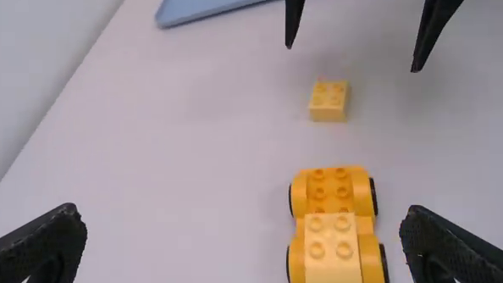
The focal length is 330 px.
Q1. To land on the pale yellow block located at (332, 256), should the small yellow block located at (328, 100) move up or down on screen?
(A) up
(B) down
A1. (B)

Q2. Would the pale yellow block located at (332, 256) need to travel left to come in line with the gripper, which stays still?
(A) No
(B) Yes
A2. (B)

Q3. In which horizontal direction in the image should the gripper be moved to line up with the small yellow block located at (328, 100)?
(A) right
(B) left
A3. (A)

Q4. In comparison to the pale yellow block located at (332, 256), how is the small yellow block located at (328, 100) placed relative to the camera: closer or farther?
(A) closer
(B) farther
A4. (B)

